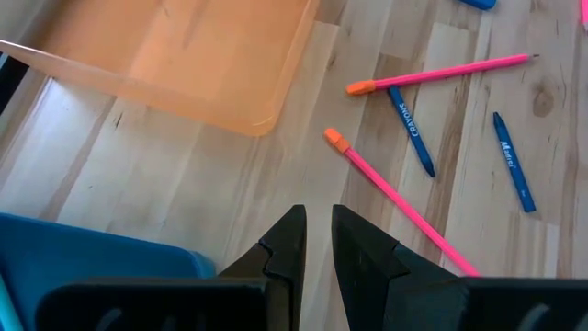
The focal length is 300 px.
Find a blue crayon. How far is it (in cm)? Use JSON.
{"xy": [513, 165], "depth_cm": 24.4}
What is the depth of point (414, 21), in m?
0.287
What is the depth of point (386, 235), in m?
0.080
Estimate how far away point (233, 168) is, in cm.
25.3
